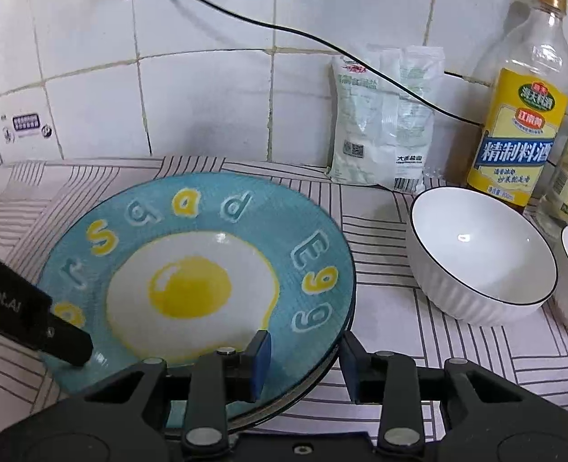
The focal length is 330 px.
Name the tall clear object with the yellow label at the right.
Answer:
a bottle
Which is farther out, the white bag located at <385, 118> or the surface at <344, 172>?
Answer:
The surface at <344, 172>.
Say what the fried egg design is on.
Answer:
The fried egg design is on the blue plate.
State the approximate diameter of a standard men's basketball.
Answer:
A standard men's basketball is about 24 centimeters in diameter.
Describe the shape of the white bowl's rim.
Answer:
round
